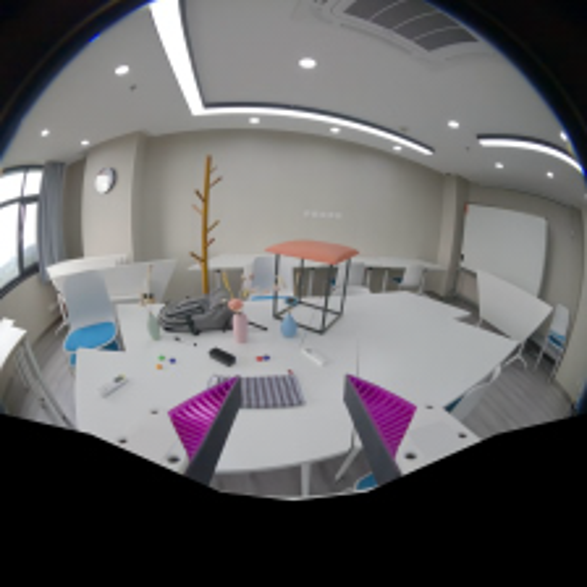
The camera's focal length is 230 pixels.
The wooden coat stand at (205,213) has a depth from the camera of 152 centimeters.
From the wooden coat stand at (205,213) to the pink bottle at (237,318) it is 90 centimeters.
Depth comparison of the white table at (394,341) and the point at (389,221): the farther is the point at (389,221).
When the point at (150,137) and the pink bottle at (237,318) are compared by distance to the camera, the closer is the pink bottle at (237,318).
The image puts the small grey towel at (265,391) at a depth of 81 centimeters.
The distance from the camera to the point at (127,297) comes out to 172 centimeters.
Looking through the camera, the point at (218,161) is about 264 centimeters away.
